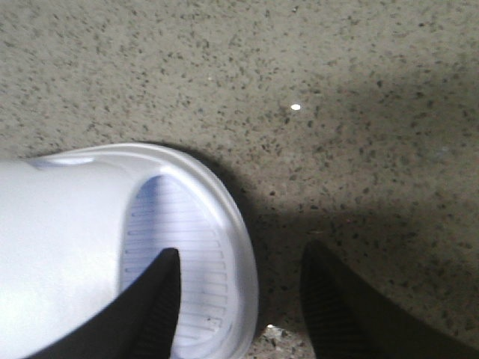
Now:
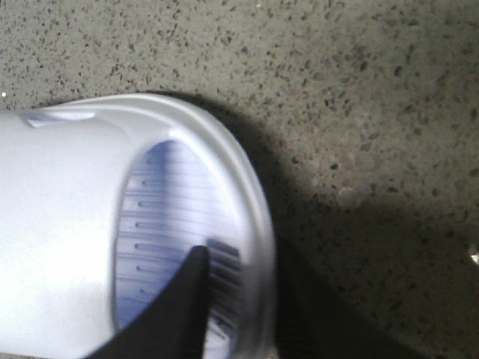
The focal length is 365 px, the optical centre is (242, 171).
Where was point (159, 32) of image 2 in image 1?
[130, 97]
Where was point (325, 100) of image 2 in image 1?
[263, 145]
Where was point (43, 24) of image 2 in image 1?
[25, 90]
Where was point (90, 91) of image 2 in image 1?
[68, 145]
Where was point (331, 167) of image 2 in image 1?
[270, 194]
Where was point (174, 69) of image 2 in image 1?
[144, 125]
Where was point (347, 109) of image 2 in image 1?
[278, 151]
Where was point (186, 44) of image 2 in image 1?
[154, 106]
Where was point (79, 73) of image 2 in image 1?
[58, 130]
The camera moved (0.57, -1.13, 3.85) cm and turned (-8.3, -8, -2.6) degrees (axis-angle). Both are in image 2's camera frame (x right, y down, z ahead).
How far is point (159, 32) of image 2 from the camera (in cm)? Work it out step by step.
Same point in image 1: (130, 97)
Lens distortion: small
Without the rotation = (130, 97) rotated by (8.3, 8, 2.6) degrees = (185, 39)
Disparity in x = 185 − 159 = 26 px
Pixels from centre = 185 − 242 = -57 px
Depth = (focal length × move right − pixels from centre × move ahead) / disparity = (365 × 0.57 − (-57) × 3.85) / 26 = (208.05 − (-219.45)) / 26 = 427.5 / 26 = 16.4 cm
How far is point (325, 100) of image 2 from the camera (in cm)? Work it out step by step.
Same point in image 1: (263, 145)
Lens distortion: small
Without the rotation = (263, 145) rotated by (8.3, 8, 2.6) degrees = (318, 92)
Disparity in y = 92 − 100 = -8 px, too small to triangulate
Estimated depth ≈ 12.6 cm
